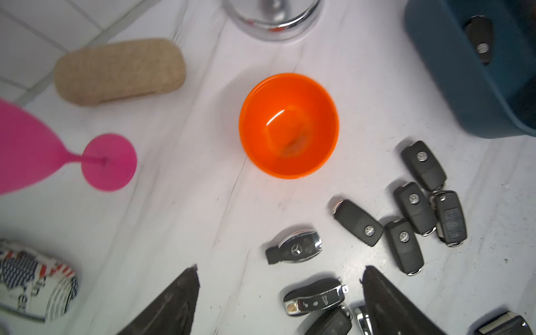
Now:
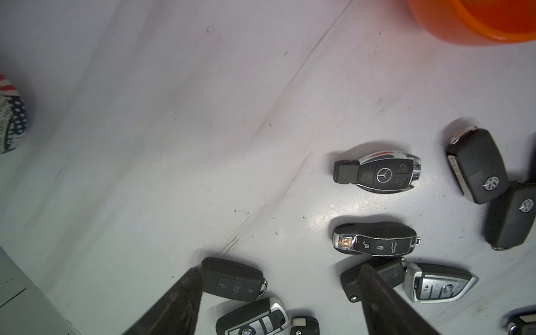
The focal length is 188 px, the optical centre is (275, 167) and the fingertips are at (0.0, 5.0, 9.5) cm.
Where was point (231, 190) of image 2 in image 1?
[205, 292]
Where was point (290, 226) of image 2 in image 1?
[252, 307]
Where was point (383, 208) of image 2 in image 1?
[313, 270]
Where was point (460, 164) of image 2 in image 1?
[343, 224]
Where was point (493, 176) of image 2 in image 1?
[368, 226]
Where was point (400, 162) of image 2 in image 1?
[303, 238]
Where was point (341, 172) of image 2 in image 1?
[268, 257]
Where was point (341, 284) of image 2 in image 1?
out of view
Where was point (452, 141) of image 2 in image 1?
[334, 211]
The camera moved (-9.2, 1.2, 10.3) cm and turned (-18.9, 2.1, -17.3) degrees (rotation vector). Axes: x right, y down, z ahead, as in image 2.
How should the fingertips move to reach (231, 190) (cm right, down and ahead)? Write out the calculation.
In image 1: (205, 292)
Lens distortion: small
Without the rotation = (205, 292) rotated by (18.9, -2.1, 17.3) degrees = (185, 195)
Parallax in x = 185 - 231 = -46 px
Pixels from centre = 185 - 275 = -90 px
Depth = (focal length * move right - pixels from centre * move ahead) / parallax = (188 * (-9.2) - (-90) * 10.3) / (-46) = (-1729.6 - (-927)) / (-46) = -802.6 / (-46) = 17.4 cm
Right of the camera = (x - centre x) * depth / focal length = (231 - 275) * 17.4 / 188 = -4.1 cm
Down from the camera = (y - centre y) * depth / focal length = (190 - 167) * 17.4 / 188 = 2.1 cm
Offset = (right, down, depth) - fingertips = (-4.1, 2.1, 17.4) - (0.0, 5.0, 9.5) = (-4.1, -2.9, 7.9) cm
Between the fingers? no
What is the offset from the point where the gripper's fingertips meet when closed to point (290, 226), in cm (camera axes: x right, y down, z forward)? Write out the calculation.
In image 1: (252, 307)
Lens distortion: small
Without the rotation = (252, 307) rotated by (18.9, -2.1, 17.3) degrees = (223, 217)
Parallax in x = 223 - 290 = -67 px
Pixels from centre = 223 - 275 = -52 px
Depth = (focal length * move right - pixels from centre * move ahead) / parallax = (188 * (-9.2) - (-52) * 10.3) / (-67) = (-1729.6 - (-535.6)) / (-67) = -1194 / (-67) = 17.8 cm
Right of the camera ~ 1.5 cm
Down from the camera ~ 5.3 cm
Offset = (right, down, depth) - fingertips = (1.5, 5.3, 17.8) - (0.0, 5.0, 9.5) = (1.5, 0.3, 8.3) cm
Between the fingers? no
